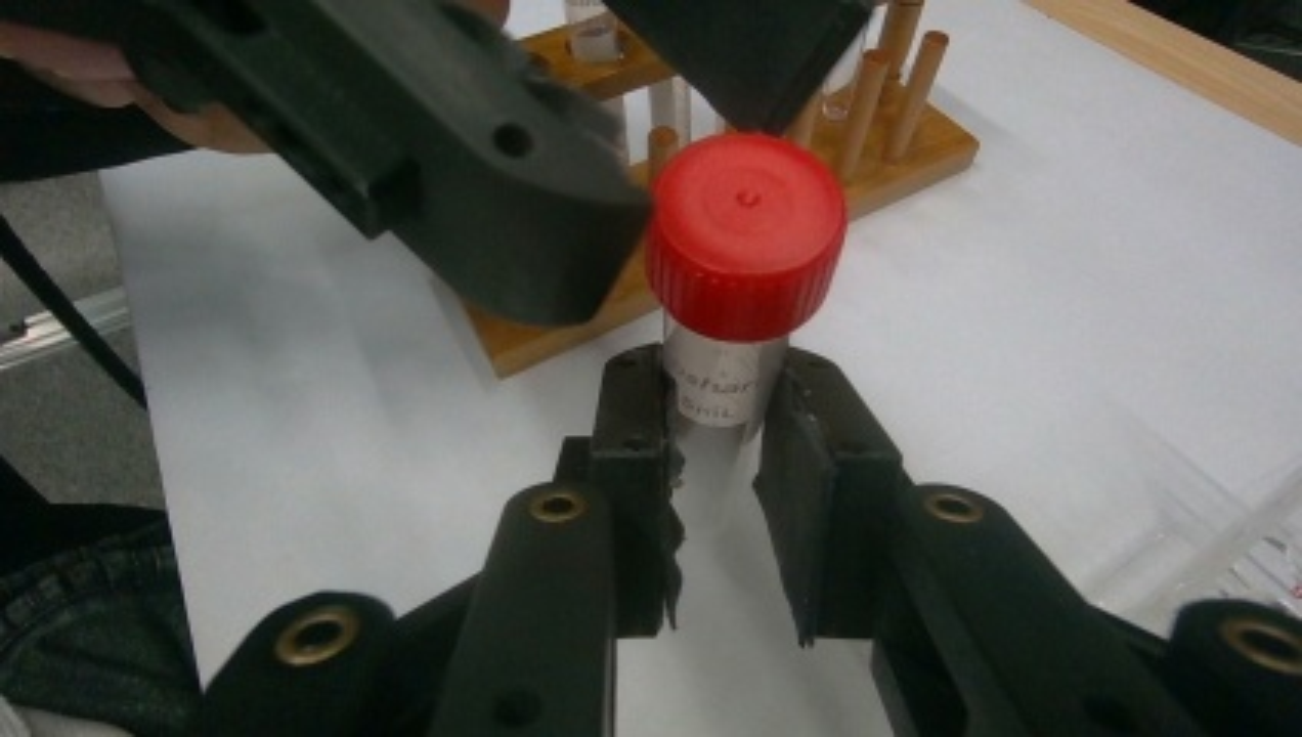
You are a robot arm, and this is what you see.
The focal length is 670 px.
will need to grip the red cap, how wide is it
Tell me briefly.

Roughly 15 mm.

